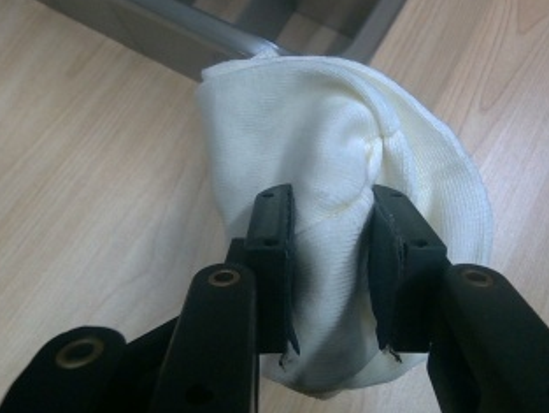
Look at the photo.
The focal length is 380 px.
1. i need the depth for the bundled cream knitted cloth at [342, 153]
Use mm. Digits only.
97
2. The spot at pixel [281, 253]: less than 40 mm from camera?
no
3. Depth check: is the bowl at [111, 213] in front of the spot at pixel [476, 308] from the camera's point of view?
bowl not visible
